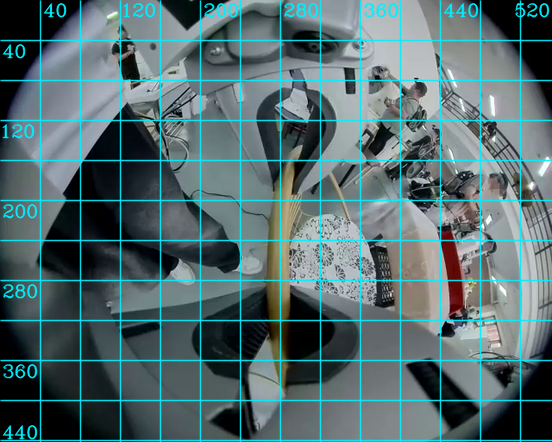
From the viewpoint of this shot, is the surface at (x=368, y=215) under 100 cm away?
yes

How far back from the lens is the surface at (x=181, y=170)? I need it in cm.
86.5 cm

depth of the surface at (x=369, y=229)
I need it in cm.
63.5 cm

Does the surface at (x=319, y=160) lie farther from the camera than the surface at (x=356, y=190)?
no

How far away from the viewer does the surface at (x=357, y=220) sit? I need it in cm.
68.0 cm

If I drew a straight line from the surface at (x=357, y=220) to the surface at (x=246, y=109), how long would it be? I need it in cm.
78.0 cm

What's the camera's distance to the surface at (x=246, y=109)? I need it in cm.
7.0 cm

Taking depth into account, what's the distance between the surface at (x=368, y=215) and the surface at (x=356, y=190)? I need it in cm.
106.1 cm

